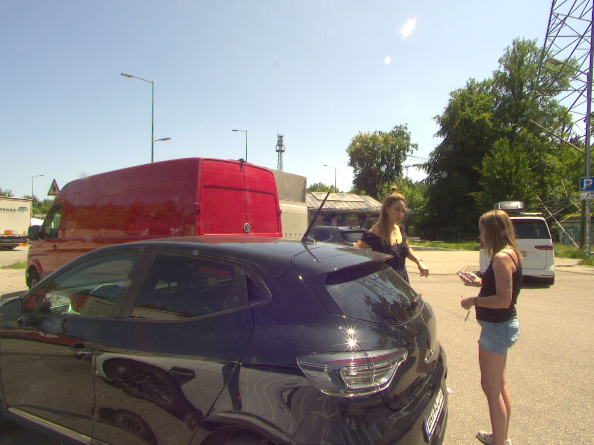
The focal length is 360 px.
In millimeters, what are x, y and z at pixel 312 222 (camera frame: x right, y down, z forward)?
(98, 0, 2244)

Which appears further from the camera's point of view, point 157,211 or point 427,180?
point 427,180

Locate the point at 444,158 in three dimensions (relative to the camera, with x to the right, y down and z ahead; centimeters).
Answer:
(1978, -827, 4840)

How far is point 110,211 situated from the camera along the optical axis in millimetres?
6277

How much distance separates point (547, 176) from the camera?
5030 cm

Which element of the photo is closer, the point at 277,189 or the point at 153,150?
the point at 277,189

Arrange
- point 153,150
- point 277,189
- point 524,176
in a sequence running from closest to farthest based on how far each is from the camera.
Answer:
point 277,189
point 153,150
point 524,176

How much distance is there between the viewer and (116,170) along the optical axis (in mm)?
6393

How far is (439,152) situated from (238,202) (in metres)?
50.4

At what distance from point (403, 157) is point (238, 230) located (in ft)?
202

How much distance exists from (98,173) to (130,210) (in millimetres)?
1556

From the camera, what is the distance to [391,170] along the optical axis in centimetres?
6159

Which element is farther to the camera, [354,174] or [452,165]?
[354,174]

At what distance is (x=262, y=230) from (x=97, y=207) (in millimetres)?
3128

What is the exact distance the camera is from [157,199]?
5470 mm

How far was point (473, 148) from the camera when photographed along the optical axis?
4807cm

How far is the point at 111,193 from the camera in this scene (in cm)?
634

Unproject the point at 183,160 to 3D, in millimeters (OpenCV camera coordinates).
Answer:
(-1603, -851, 5232)

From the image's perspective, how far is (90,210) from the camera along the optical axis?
6.78 meters

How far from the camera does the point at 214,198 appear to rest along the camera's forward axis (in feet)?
16.8

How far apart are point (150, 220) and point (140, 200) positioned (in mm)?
448

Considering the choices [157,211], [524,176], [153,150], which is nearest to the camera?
[157,211]

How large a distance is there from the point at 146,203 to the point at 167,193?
547 mm
